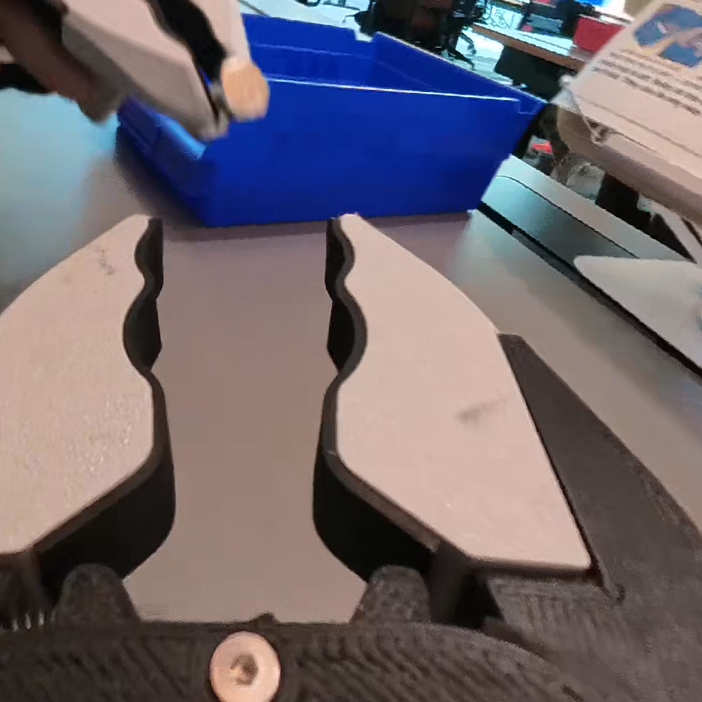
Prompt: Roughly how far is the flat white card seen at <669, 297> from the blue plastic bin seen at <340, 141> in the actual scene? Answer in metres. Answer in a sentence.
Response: It's about 0.279 meters.

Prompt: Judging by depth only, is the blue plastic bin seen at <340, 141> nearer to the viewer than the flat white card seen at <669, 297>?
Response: Yes.

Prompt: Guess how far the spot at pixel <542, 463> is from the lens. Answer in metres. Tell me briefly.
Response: About 0.081 meters.

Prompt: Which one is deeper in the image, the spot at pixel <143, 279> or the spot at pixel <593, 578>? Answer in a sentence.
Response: It's the spot at pixel <143, 279>.

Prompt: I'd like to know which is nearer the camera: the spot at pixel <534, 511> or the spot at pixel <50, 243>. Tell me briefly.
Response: The spot at pixel <534, 511>, I think.

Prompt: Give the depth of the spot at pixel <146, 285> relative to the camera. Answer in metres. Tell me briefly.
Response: 0.098 meters.

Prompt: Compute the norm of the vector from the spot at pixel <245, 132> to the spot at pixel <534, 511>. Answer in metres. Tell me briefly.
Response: Best guess: 0.300 meters.

